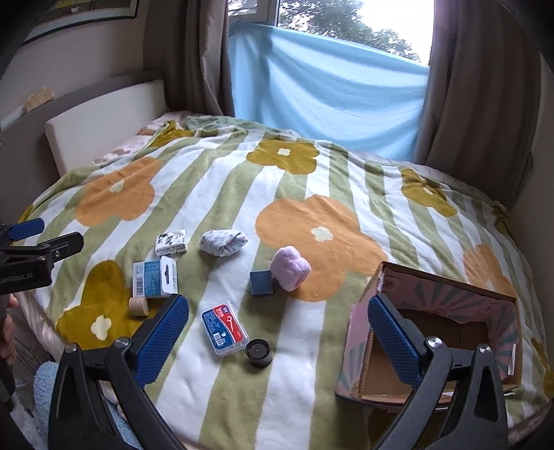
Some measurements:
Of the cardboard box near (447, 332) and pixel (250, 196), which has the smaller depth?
cardboard box near (447, 332)

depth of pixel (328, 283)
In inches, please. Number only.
14.1

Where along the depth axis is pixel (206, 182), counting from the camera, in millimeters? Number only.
520

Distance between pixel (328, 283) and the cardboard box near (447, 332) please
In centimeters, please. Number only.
25.0

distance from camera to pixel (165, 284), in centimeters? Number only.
31.8

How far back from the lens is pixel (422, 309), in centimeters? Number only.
27.9

